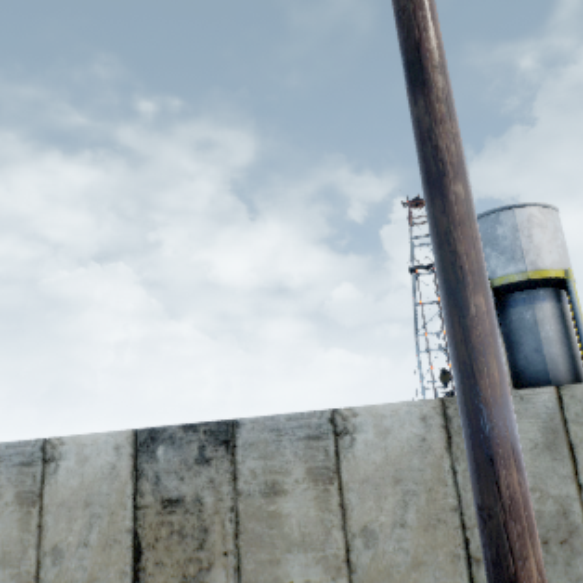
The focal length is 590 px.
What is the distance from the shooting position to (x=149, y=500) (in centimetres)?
714

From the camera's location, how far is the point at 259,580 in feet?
21.7

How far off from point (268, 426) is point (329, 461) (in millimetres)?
811

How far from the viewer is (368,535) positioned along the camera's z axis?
21.2 ft

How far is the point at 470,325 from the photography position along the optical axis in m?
2.42

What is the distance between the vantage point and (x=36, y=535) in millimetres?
7384

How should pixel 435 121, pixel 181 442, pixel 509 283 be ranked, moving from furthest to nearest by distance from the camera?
pixel 509 283, pixel 181 442, pixel 435 121

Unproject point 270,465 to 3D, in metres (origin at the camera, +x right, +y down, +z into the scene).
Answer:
(-0.23, 1.94, 6.89)

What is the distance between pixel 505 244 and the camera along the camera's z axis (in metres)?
24.2

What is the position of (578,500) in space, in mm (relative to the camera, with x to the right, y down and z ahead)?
(2872, 2064, 6044)

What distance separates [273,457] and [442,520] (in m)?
1.93

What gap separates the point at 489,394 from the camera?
2340 mm

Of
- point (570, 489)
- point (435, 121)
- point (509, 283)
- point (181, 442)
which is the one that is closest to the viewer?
point (435, 121)

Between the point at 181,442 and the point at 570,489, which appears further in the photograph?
the point at 181,442

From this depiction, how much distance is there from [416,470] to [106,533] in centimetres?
367

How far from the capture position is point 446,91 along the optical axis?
8.93ft

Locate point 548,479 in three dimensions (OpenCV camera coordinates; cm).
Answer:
(263, 190, 615)

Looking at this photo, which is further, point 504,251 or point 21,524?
point 504,251

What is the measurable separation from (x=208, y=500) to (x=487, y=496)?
17.2 feet

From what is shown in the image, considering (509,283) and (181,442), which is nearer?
(181,442)

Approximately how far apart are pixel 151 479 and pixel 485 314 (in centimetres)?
575

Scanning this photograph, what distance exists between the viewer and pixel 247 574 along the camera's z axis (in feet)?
21.9

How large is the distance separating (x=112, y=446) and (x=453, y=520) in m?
4.05
